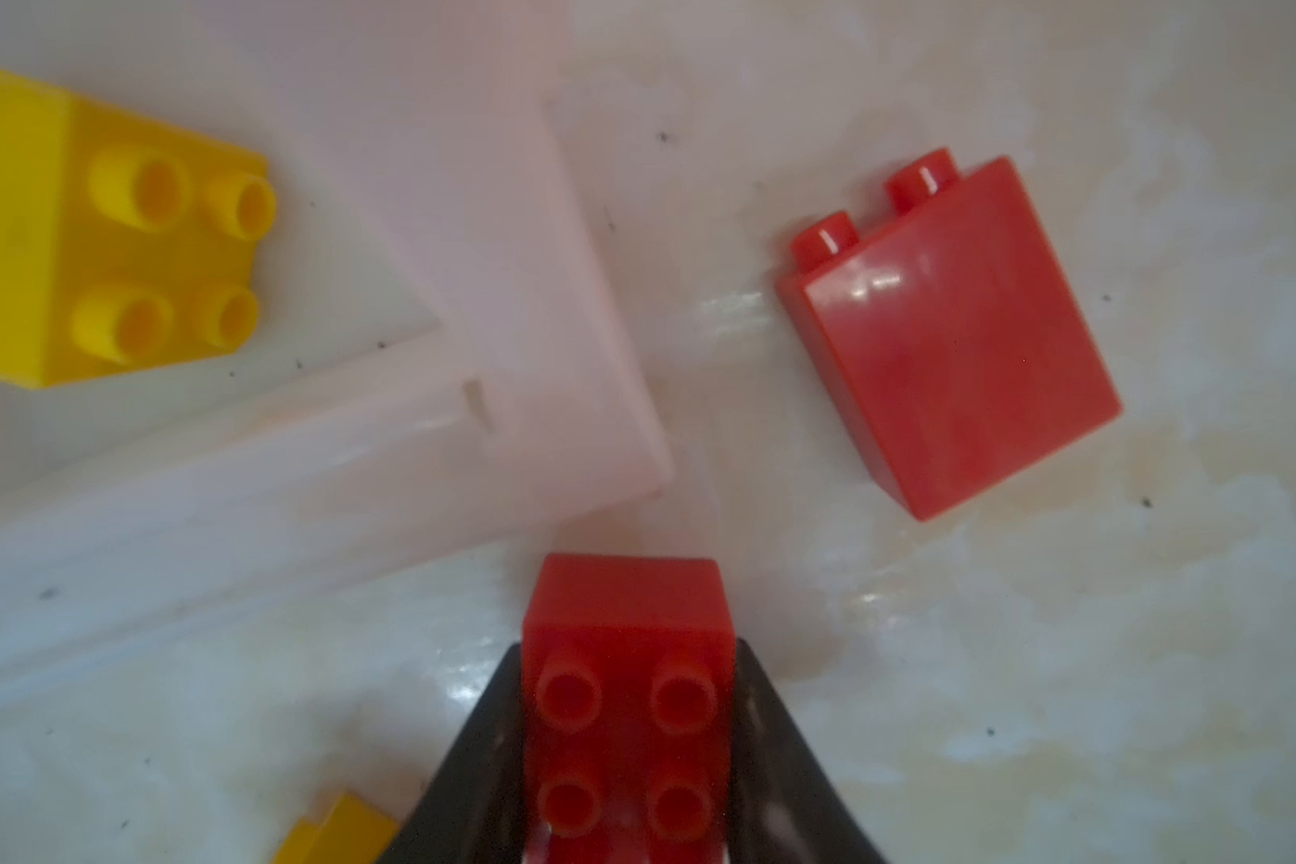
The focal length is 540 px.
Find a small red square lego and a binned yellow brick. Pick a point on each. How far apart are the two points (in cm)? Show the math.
Small red square lego: pixel (936, 316), depth ≈ 7.4 cm
Binned yellow brick: pixel (57, 226), depth ≈ 5.8 cm
Difference across the image ≈ 10.5 cm
Depth difference = 7.4 - 5.8 = 1.6 cm
Total distance = sqrt(difference across the image^2 + depth difference^2) = sqrt(10.5^2 + 1.6^2) = 10.6 cm
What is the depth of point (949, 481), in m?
0.08
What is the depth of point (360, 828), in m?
0.10
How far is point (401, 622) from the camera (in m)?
0.10
